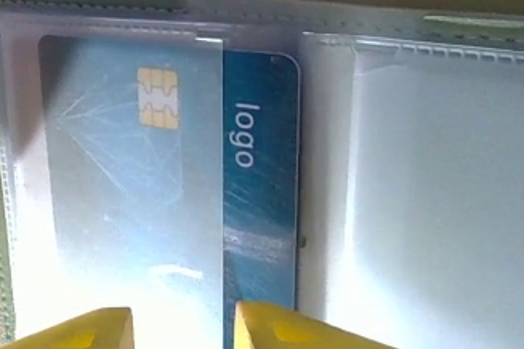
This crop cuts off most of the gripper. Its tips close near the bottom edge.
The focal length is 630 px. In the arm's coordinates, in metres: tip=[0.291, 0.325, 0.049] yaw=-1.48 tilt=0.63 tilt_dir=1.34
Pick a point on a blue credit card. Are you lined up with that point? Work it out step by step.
Blue credit card: pixel (173, 141)
Where the gripper would land, going straight down: (259, 266)
Gap right in the picture ≈ -0.016 m
Gap up in the picture ≈ 0.021 m
Picture right, in the arm's axes = (cos(yaw), sin(yaw)) = (cos(-1.48), sin(-1.48)) = (0.091, -0.996)
Picture up, in the arm's axes = (-sin(yaw), cos(yaw)) = (0.996, 0.091)
Move = gap right * picture right + gap up * picture up = -0.016 * (0.091, -0.996) + 0.021 * (0.996, 0.091) = (0.019, 0.018) m
New position = tip + move = (0.291, 0.325) + (0.019, 0.018) = (0.310, 0.343) m
Length of the move = sqrt(0.019^2 + 0.018^2) = 0.026 m
Lined up (within 0.02 m)? 0.026 >= 0.02, so no
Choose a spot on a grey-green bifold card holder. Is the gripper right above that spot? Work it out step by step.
Grey-green bifold card holder: pixel (483, 208)
Where the gripper would land, going straight down: (259, 266)
Gap right in the picture ≈ 0.035 m
Gap up in the picture ≈ 0.019 m
Picture right, in the arm's axes = (cos(yaw), sin(yaw)) = (cos(-1.48), sin(-1.48)) = (0.091, -0.996)
Picture up, in the arm's axes = (-sin(yaw), cos(yaw)) = (0.996, 0.091)
Move = gap right * picture right + gap up * picture up = 0.035 * (0.091, -0.996) + 0.019 * (0.996, 0.091) = (0.022, -0.033) m
New position = tip + move = (0.291, 0.325) + (0.022, -0.033) = (0.313, 0.292) m
Length of the move = sqrt(0.022^2 + (-0.033)^2) = 0.040 m
Lined up (within 0.02 m)? 0.040 >= 0.02, so no
